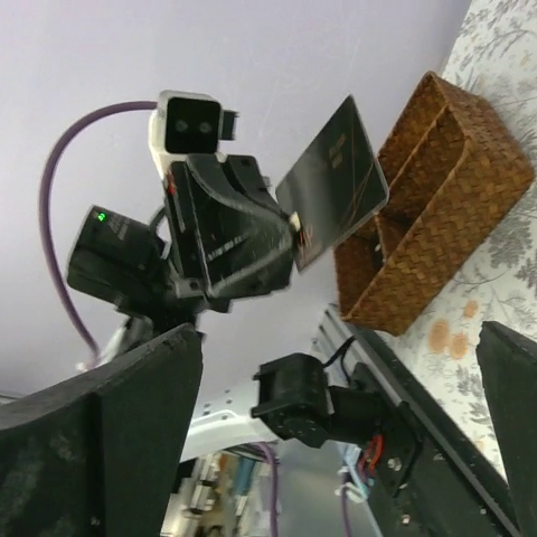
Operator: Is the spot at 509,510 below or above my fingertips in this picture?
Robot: below
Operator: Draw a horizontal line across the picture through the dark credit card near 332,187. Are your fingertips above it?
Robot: no
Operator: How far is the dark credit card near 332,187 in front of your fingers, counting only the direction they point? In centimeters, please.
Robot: 9.7 cm
